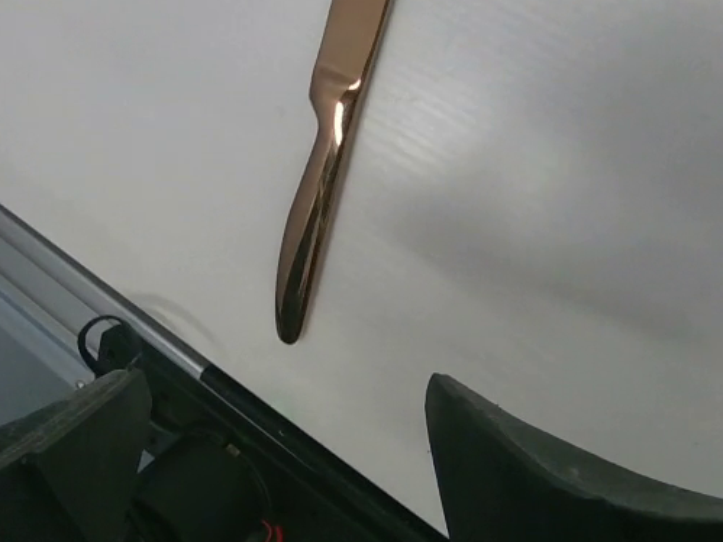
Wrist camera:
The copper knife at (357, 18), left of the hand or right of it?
Right.

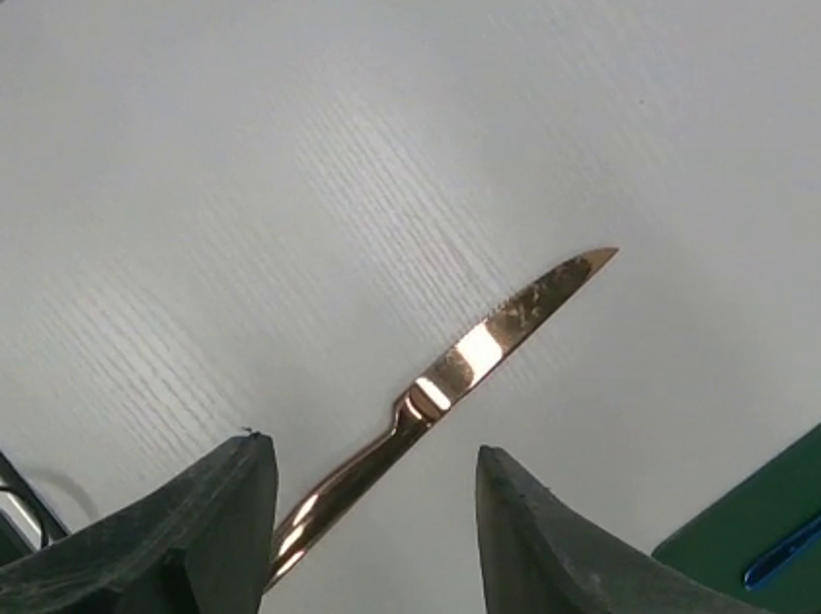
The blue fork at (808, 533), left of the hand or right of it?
Right.

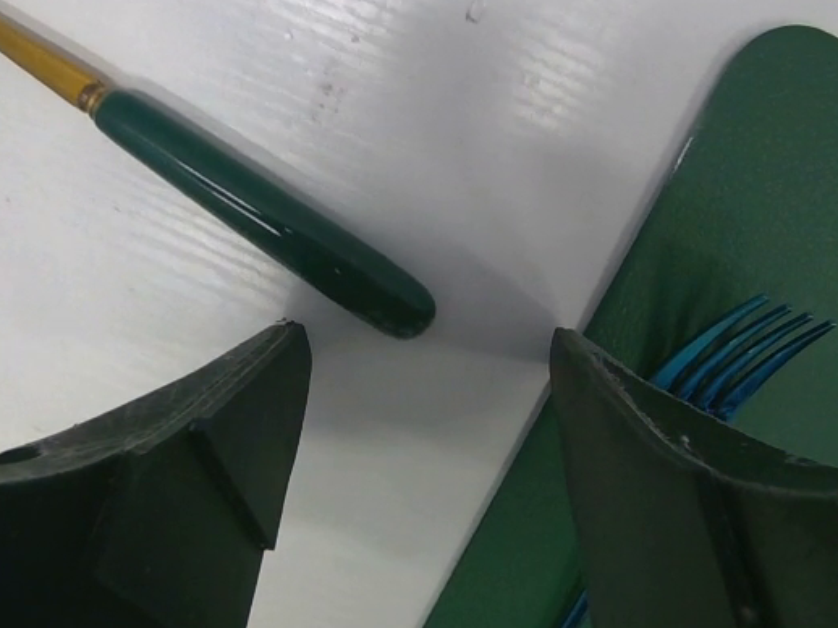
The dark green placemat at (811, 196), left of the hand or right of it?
Right.

